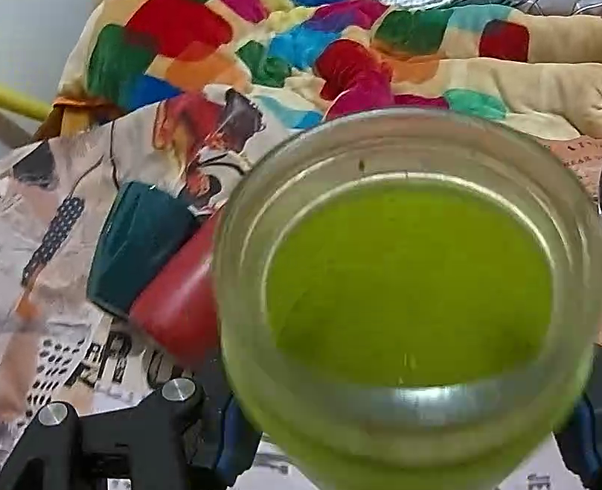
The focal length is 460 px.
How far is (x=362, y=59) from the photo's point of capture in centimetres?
62.1

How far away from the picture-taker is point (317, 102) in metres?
0.63

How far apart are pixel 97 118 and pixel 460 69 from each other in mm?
593

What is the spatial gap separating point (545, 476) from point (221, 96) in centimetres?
48.6

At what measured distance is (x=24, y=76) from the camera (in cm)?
126.4

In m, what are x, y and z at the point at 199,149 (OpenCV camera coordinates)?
(-0.117, -0.103, 0.501)

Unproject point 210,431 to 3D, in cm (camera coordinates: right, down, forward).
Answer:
(-1.8, 3.5, 8.0)

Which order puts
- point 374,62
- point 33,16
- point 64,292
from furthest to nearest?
point 33,16
point 374,62
point 64,292

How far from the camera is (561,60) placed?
22.74 inches

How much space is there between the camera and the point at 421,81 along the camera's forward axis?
610 mm

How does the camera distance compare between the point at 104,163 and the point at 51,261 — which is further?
the point at 104,163

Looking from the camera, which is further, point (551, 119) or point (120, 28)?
point (120, 28)

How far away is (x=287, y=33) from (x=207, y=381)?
0.78 metres

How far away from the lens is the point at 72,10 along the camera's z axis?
4.753 feet

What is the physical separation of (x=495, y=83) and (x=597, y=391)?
0.61 metres

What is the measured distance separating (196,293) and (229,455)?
20.5 centimetres

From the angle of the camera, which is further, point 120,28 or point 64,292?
point 120,28

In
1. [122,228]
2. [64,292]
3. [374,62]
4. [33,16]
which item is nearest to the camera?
[122,228]

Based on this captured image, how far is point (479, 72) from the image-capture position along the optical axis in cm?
59.7

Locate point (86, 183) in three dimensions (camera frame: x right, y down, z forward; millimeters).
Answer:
(-316, -77, 610)

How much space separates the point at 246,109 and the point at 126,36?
29.9cm

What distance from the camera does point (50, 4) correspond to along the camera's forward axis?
130.9 cm

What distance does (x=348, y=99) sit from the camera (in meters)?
0.56
